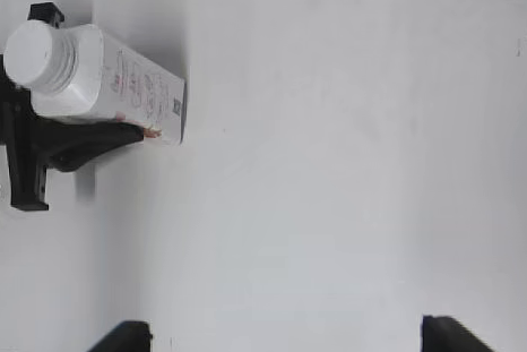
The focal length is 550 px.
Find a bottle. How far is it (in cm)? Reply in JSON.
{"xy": [96, 71], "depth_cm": 33.7}
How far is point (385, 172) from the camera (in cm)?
36.4
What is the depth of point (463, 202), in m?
0.344
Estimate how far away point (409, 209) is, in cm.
35.7
